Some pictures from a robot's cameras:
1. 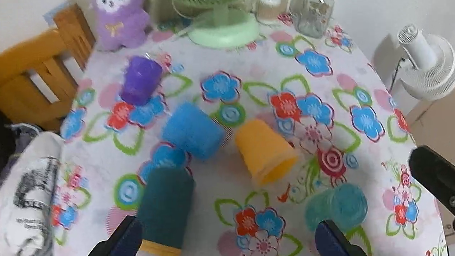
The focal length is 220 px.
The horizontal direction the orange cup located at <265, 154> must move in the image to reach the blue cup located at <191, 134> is left.
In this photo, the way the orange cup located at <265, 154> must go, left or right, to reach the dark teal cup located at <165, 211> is left.
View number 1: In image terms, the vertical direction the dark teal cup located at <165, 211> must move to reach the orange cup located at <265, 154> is up.
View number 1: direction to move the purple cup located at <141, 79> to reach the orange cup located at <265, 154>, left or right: right
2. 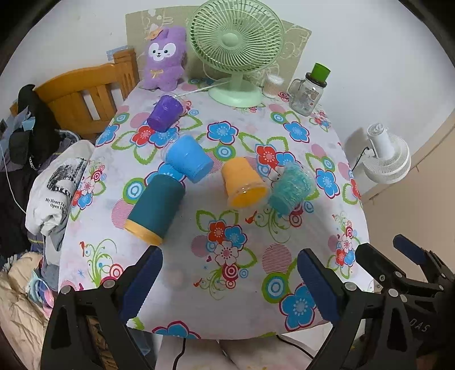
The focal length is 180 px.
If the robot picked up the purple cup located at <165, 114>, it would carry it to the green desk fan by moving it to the right in the frame.
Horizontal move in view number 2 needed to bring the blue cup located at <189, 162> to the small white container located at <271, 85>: right.
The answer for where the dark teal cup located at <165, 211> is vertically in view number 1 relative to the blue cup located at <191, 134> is down.
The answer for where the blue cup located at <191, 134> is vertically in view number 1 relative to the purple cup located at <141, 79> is down.
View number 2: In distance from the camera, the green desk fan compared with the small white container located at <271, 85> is closer.
